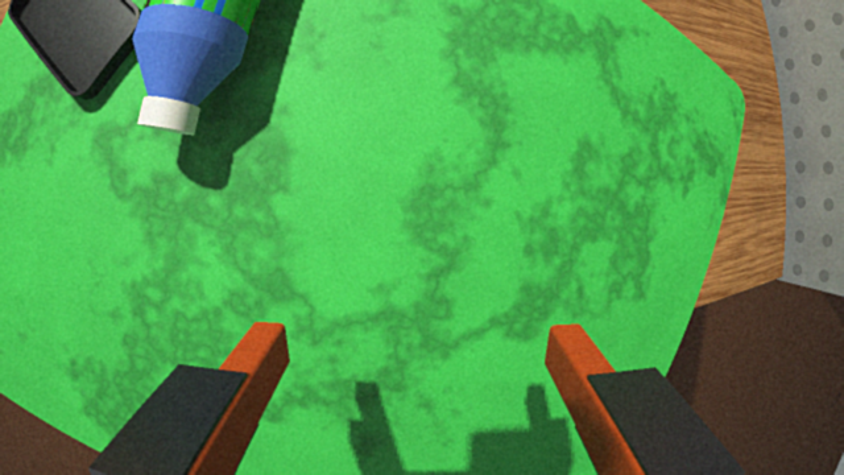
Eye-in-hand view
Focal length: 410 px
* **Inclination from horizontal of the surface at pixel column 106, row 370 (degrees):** 0
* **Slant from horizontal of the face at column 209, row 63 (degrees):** 63
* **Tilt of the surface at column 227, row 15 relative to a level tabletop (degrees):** 53
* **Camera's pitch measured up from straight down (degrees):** 13
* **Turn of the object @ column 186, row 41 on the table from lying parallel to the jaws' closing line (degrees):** 78
